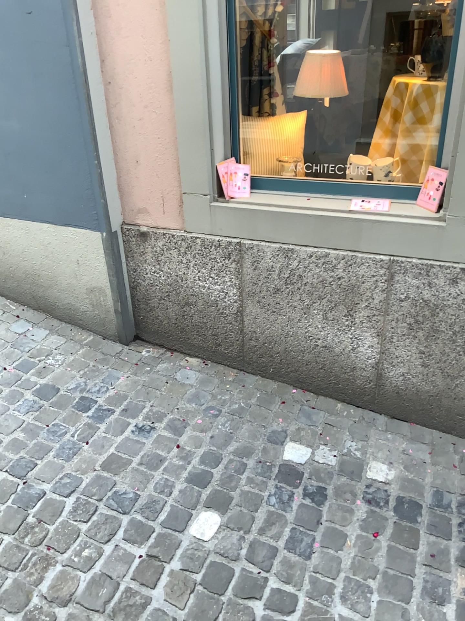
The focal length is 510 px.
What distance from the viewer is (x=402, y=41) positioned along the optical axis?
3.02 m

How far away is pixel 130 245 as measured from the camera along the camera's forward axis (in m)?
2.45

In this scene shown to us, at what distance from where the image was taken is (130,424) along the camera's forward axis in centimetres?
215

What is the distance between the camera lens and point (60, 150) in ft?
7.47

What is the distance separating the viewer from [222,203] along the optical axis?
2166mm

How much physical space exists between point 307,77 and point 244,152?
41 cm

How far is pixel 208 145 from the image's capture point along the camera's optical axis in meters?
2.08

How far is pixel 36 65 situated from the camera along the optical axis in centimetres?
213

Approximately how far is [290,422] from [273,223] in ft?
2.77

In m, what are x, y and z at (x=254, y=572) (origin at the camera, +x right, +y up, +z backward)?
(0.07, -0.84, -1.60)

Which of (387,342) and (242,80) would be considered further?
(242,80)

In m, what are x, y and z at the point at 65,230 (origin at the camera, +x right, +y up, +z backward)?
(-0.80, 0.35, -2.47)

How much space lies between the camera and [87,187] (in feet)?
7.57

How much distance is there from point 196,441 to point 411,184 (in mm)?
1334

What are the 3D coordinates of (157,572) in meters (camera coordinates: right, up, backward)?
(-0.23, -0.83, -1.59)

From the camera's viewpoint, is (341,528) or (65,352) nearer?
(341,528)

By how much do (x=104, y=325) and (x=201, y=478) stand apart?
106 centimetres

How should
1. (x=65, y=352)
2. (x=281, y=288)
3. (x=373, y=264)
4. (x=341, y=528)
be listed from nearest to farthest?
(x=341, y=528), (x=373, y=264), (x=281, y=288), (x=65, y=352)

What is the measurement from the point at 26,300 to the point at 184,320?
3.17 feet

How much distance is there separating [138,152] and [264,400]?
48.0 inches

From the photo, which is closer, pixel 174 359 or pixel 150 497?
pixel 150 497

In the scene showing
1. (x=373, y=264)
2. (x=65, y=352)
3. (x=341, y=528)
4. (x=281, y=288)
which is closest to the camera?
(x=341, y=528)

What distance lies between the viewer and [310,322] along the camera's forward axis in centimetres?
222
